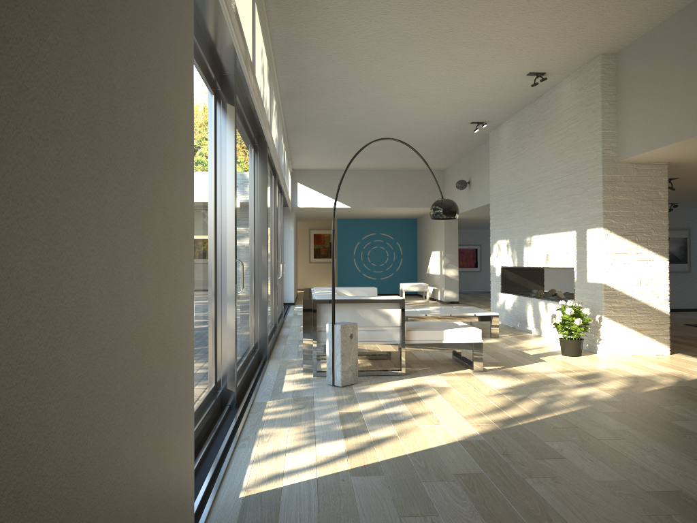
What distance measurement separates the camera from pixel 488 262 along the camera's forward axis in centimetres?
1845

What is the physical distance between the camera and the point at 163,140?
164 cm

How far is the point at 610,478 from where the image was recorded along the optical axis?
8.67ft

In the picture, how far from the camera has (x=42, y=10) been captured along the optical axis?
89cm

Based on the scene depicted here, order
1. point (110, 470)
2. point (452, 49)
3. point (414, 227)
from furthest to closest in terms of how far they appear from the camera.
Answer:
1. point (414, 227)
2. point (452, 49)
3. point (110, 470)

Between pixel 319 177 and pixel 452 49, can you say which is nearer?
pixel 452 49

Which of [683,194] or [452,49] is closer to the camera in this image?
[452,49]

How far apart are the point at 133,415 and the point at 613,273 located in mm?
5674

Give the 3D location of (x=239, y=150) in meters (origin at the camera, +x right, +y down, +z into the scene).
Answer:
(-0.84, -0.79, 4.66)

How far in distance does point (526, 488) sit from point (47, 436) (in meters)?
2.13

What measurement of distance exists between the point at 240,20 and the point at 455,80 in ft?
13.6

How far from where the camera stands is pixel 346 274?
1707 cm

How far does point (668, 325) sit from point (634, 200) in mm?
1304

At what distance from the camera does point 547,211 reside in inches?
295

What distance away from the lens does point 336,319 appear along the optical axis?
5.11 m

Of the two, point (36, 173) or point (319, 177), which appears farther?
point (319, 177)

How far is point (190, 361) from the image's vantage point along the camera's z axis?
2005 millimetres

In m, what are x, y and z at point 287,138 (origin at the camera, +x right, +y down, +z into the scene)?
(-1.03, -1.94, 10.20)

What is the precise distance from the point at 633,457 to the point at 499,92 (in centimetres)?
547

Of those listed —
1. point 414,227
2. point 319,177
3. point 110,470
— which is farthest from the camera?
point 414,227

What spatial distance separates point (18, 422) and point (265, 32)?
5018 mm

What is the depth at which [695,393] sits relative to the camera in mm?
4332

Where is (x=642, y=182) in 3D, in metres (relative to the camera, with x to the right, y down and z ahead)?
(2.97, -0.72, 6.11)
